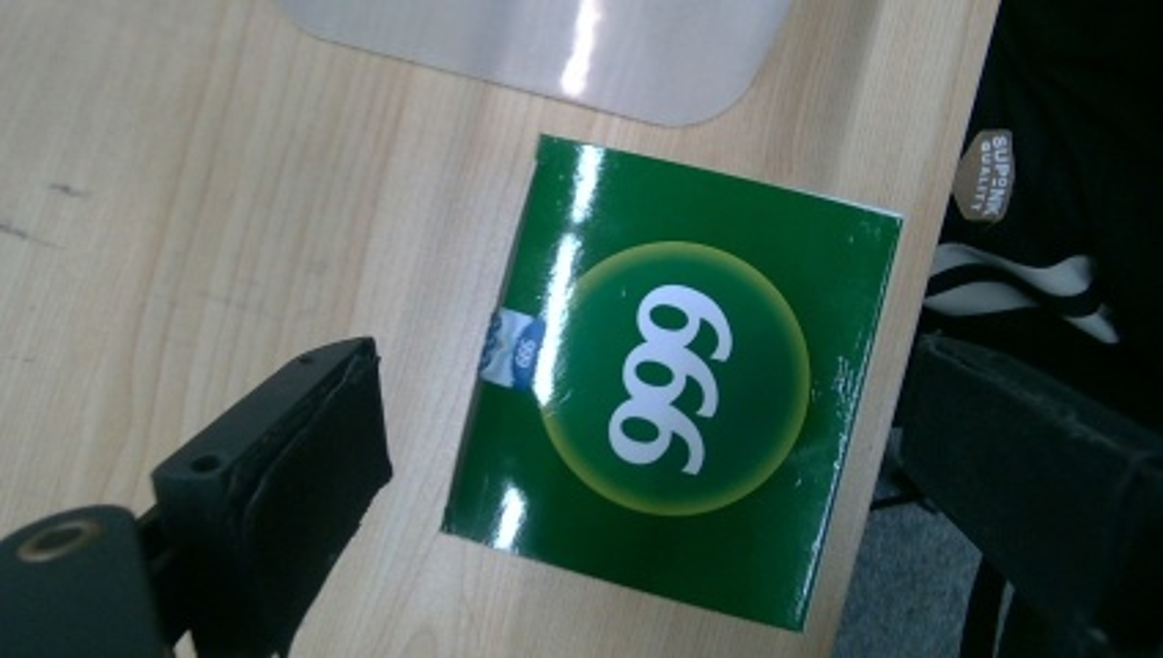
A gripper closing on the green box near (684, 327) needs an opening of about 7.5 centimetres.
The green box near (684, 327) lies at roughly 12.0 centimetres from the camera.
